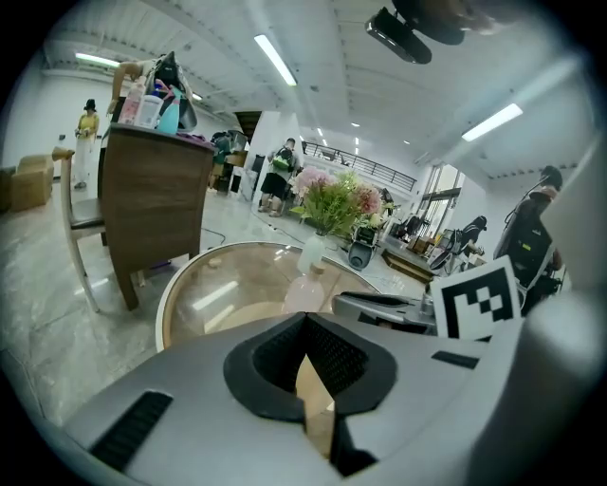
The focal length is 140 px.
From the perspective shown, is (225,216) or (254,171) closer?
(225,216)

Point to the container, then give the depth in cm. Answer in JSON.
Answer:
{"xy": [305, 287], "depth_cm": 27.3}

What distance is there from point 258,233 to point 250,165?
2.73 metres

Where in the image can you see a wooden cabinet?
[152, 204]

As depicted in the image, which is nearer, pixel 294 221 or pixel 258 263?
pixel 258 263

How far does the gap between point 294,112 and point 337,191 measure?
4086 mm

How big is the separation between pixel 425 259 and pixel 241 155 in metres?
5.84

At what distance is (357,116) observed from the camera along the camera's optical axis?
8.238 feet

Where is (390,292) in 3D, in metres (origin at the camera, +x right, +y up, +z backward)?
(1.044, -0.604, -1.512)

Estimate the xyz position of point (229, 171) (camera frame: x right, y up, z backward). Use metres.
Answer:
(-1.998, 1.950, -3.445)

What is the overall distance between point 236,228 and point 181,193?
1207 mm

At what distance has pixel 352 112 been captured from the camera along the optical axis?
2407 millimetres

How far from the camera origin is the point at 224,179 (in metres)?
3.48

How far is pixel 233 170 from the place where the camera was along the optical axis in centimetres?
303.5

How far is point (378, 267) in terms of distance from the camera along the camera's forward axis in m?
2.21

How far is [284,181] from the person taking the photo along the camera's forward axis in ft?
8.63

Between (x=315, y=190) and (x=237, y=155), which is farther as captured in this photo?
(x=237, y=155)

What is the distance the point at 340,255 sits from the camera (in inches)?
80.53

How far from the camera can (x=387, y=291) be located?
59.24 inches
